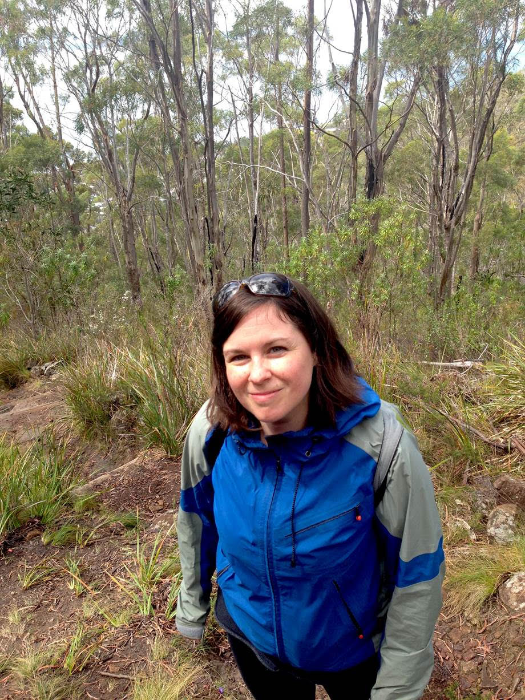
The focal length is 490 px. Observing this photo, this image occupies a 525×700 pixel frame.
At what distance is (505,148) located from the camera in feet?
68.4

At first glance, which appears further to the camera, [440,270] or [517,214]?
[517,214]

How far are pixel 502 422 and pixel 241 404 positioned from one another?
10.8 ft

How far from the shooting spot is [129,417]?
4.66 m

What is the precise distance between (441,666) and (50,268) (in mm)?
8159

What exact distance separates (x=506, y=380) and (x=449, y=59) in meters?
7.34

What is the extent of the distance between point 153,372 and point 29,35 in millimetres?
20527

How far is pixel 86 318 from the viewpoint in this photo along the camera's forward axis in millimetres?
7582

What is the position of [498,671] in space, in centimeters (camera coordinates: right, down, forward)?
(104, 141, 215)

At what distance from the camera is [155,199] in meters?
24.9

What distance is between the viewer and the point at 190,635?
1.52 m

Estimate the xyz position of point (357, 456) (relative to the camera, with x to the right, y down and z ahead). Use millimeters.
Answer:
(218, 243, 1122)

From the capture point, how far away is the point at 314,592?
1.14m

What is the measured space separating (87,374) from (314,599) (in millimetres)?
4424

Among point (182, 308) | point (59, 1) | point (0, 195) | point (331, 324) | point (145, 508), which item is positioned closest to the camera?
point (331, 324)

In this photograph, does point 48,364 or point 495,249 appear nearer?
point 48,364

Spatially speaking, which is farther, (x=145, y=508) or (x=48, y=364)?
(x=48, y=364)

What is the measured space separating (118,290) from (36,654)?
14128 mm

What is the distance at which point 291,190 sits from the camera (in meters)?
22.4

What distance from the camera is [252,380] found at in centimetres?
114

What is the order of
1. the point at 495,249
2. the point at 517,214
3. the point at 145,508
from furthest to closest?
the point at 517,214
the point at 495,249
the point at 145,508

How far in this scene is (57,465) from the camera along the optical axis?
3.59 metres

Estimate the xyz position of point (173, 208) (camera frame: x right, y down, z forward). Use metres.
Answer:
(-4.13, -6.55, 22.64)
